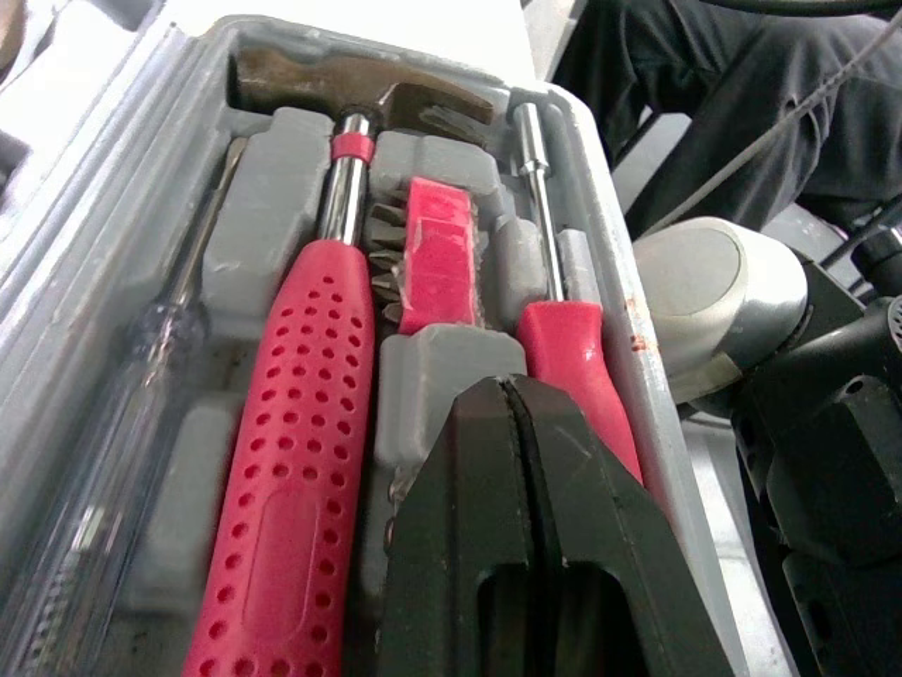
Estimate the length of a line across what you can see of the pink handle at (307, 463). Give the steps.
Actual span ≈ 1.9 cm
Opposite edges: (234, 456), (360, 469)
Apparent span = √((360 - 234)² + (469 - 456)²) = 127 px
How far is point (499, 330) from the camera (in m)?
0.125
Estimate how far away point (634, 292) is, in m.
0.132
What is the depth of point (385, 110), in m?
0.154
